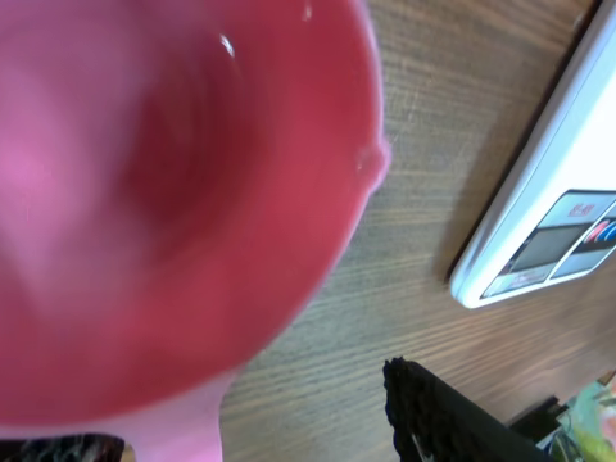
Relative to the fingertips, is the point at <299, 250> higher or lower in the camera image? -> Higher.
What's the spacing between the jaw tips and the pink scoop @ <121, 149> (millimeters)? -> 59 mm.
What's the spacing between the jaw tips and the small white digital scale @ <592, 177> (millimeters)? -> 147 mm.
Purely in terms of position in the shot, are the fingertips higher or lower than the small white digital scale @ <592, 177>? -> Lower.
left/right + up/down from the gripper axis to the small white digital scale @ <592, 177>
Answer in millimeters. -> Right by 123 mm / up by 23 mm.
